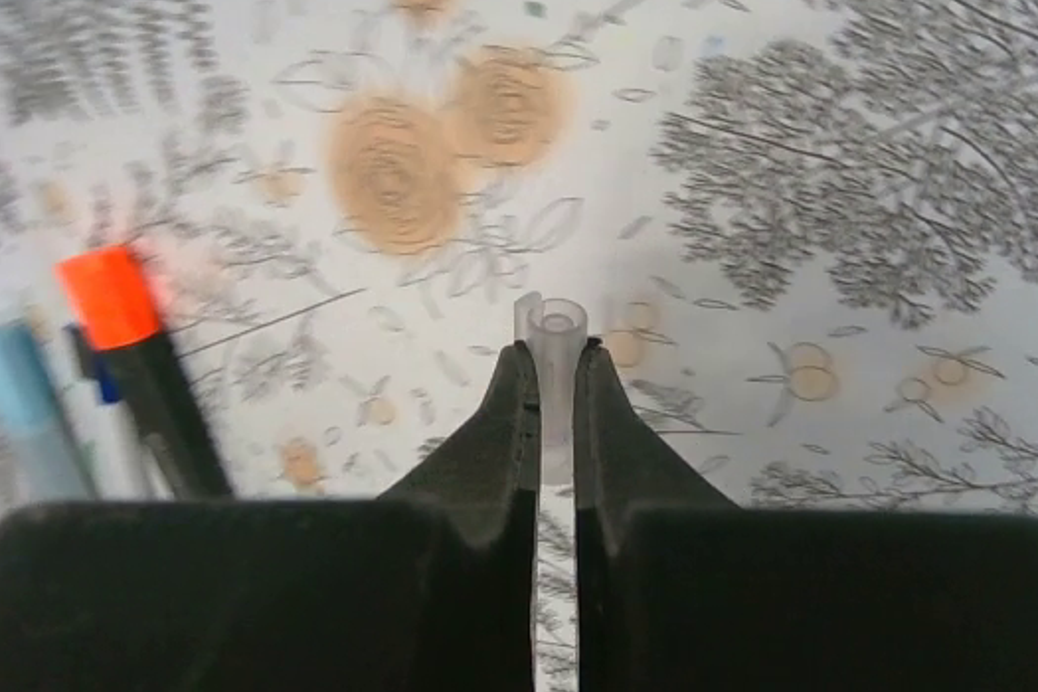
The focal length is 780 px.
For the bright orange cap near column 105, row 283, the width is 2.6 cm.
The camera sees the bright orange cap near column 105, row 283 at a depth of 26.0 cm.
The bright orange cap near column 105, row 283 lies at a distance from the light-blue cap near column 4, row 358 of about 8.2 cm.
